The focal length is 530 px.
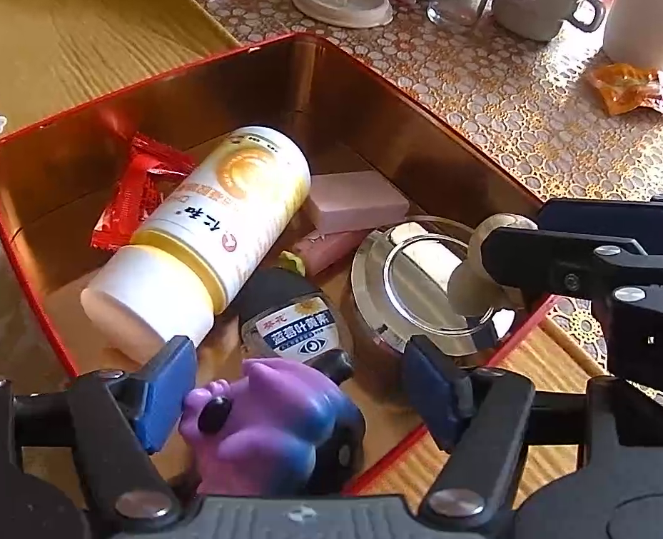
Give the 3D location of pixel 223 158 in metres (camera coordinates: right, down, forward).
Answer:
(-0.043, -0.044, 0.209)

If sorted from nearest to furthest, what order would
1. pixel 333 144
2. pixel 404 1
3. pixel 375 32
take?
pixel 333 144 < pixel 375 32 < pixel 404 1

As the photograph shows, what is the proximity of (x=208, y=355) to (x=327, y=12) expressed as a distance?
301 millimetres

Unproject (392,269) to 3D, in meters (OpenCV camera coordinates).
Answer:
(0.025, 0.000, 0.215)

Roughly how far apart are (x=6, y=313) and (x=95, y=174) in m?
0.079

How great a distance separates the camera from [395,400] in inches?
8.40

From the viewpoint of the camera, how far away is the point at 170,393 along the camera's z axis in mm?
116

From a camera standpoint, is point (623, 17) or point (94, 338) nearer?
point (94, 338)

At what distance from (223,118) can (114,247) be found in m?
0.091

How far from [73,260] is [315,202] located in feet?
0.376

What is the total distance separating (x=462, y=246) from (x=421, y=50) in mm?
229

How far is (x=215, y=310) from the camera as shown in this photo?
7.51 inches

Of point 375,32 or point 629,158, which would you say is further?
point 375,32

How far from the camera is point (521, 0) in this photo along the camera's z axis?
40.5 centimetres

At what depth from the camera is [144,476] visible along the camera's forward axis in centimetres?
6.5

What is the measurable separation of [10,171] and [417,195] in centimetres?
19.5

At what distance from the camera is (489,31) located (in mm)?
434

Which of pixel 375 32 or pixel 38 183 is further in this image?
pixel 375 32

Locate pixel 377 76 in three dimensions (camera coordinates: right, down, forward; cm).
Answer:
(2.3, -9.3, 24.8)

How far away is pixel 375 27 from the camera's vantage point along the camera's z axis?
1.317 ft

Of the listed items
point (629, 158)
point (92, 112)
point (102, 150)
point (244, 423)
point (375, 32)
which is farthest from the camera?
point (375, 32)

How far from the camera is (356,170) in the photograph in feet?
0.941

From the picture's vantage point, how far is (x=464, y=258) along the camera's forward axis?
223 millimetres
